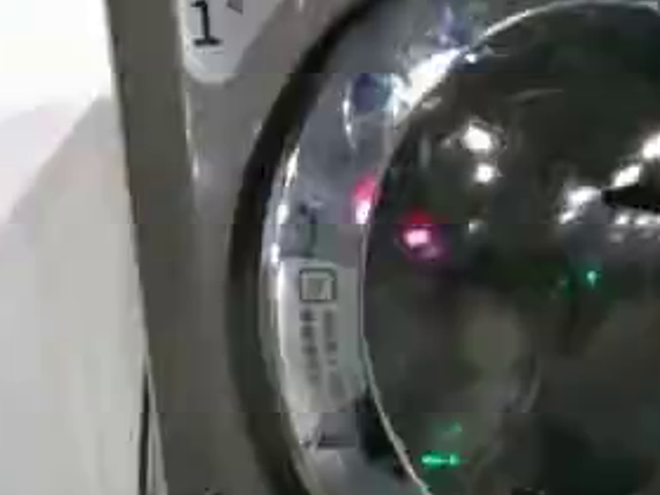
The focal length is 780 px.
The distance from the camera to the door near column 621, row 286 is 25.0in.
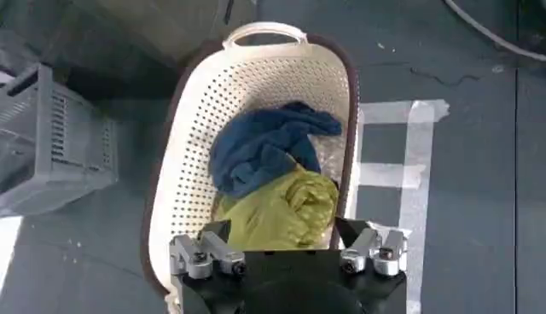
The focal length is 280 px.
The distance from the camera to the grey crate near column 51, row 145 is 21.3in.
